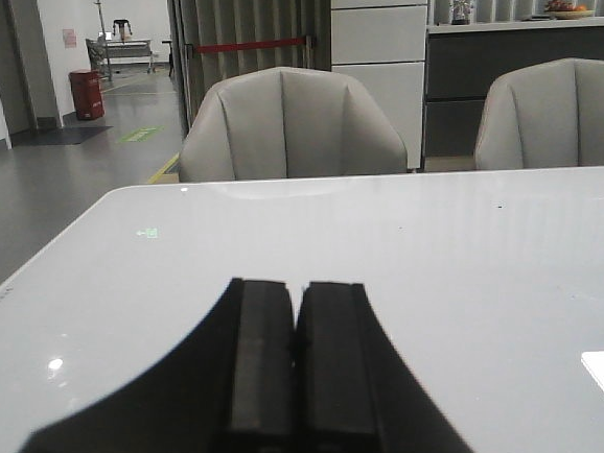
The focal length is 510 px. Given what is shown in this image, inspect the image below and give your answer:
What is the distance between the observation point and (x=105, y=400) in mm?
73

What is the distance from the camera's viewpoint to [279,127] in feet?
3.87

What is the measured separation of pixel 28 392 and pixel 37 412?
0.03 metres

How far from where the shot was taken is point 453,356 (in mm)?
424

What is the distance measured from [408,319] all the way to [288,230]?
254 mm

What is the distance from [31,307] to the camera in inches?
20.68

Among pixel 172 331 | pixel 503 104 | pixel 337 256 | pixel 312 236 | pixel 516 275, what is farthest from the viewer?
pixel 503 104

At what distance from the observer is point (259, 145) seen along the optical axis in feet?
3.81

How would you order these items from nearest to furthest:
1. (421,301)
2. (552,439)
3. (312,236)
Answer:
1. (552,439)
2. (421,301)
3. (312,236)

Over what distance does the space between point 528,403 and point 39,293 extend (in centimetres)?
47.6

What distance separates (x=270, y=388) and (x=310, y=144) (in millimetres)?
1109

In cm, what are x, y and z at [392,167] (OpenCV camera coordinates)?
(19.2, -12.5, 108.4)

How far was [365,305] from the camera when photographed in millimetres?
108

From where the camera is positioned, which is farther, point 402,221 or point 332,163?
point 332,163

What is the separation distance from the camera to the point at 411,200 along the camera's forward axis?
0.78 meters

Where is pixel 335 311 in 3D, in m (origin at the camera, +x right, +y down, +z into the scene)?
(0.007, 0.017, 0.103)

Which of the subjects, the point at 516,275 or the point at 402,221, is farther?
the point at 402,221

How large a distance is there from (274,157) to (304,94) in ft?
0.53

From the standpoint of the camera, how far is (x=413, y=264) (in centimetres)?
57.9

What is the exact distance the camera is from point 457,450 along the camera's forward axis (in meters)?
0.07

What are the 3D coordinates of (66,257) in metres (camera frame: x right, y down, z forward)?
(-0.289, 0.037, 0.632)

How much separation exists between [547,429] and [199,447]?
1.146 feet

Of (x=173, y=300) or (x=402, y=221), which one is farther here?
(x=402, y=221)
